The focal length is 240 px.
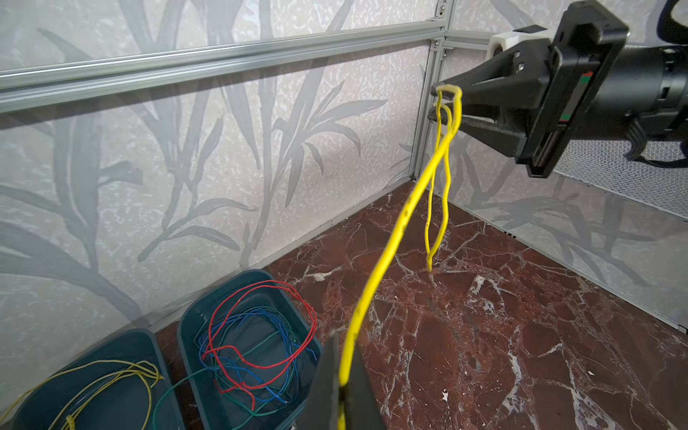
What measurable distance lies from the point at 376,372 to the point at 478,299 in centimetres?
24.9

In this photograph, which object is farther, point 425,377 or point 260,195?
point 260,195

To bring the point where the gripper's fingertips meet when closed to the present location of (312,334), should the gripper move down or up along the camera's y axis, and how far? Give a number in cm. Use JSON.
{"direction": "down", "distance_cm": 12.2}

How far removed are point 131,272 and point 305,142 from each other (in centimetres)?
38.7

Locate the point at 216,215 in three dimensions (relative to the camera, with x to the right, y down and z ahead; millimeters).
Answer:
(-246, 2, 470)

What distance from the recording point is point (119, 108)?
31.4 centimetres

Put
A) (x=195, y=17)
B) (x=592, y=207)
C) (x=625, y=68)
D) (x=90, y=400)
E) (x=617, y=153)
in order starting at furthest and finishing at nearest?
(x=592, y=207)
(x=617, y=153)
(x=90, y=400)
(x=195, y=17)
(x=625, y=68)

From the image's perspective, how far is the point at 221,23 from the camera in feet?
1.115

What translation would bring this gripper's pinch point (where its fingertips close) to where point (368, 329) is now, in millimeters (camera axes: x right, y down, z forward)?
(48, 148, 351)

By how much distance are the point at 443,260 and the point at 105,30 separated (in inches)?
25.55

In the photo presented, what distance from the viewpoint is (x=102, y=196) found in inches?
13.55

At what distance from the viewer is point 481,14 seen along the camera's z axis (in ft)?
1.763

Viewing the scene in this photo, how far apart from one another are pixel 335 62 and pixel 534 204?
57.6 centimetres

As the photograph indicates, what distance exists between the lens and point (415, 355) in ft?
1.354

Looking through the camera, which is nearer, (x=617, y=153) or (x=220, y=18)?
(x=220, y=18)

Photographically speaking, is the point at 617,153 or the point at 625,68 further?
the point at 617,153

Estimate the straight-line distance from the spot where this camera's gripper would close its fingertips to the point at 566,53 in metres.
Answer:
0.200

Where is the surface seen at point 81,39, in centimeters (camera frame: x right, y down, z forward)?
(-29.1, -18.2, 26.9)

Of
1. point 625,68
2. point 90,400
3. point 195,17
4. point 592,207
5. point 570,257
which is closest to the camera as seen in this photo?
point 625,68

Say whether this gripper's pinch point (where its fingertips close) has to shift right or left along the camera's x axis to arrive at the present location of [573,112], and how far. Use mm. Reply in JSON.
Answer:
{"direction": "right", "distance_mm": 155}

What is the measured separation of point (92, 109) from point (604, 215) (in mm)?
901

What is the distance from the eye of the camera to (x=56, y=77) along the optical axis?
0.245 metres

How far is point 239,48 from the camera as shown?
0.334 meters

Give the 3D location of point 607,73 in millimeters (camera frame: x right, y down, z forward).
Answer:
(157, -78, 143)

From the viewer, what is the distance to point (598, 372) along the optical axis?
389mm

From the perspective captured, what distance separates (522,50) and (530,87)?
57 millimetres

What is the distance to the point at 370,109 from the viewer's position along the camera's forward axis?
60.0 centimetres
